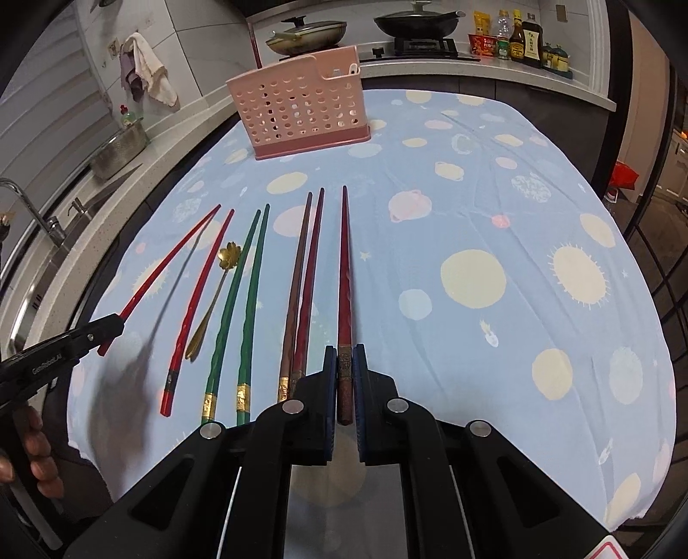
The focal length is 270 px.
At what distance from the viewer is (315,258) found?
220 millimetres

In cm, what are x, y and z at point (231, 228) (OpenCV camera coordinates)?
(-12.6, -6.7, 27.2)

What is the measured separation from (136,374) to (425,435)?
0.836ft

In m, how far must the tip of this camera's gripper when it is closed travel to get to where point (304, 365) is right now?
0.048

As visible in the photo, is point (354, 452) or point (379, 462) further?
point (354, 452)

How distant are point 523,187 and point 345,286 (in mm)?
227

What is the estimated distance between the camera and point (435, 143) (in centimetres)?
30.5

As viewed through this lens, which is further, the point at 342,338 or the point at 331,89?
the point at 331,89

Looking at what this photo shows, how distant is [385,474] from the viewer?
0.118m

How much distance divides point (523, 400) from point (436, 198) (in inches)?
7.55

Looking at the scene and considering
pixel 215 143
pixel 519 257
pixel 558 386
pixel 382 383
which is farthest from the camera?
pixel 215 143

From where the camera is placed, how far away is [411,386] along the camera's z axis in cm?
14.6

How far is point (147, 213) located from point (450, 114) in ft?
1.966

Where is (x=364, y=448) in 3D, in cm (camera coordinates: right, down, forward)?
(0.5, 4.2, 6.2)

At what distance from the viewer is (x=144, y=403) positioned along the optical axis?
0.165 m

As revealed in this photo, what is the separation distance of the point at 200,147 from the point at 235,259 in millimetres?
499

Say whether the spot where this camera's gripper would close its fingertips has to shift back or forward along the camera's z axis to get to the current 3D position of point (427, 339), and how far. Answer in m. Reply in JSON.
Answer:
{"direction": "forward", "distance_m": 0.032}

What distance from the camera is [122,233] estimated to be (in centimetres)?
34.2

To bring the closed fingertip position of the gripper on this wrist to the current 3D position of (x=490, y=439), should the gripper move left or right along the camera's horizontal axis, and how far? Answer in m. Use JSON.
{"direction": "right", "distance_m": 0.037}

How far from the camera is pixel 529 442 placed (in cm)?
10.7

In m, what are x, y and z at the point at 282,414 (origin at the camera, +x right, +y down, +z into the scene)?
(-0.018, 0.035, 0.068)

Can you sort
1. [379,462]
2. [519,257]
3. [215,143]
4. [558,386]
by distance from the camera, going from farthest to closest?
1. [215,143]
2. [519,257]
3. [558,386]
4. [379,462]

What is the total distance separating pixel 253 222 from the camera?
0.879 ft

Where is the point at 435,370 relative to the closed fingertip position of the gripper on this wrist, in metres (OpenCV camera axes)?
(0.053, 0.012, 0.019)

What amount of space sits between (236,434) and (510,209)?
0.270m

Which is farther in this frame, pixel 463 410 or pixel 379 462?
pixel 463 410

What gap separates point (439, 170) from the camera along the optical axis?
0.265m
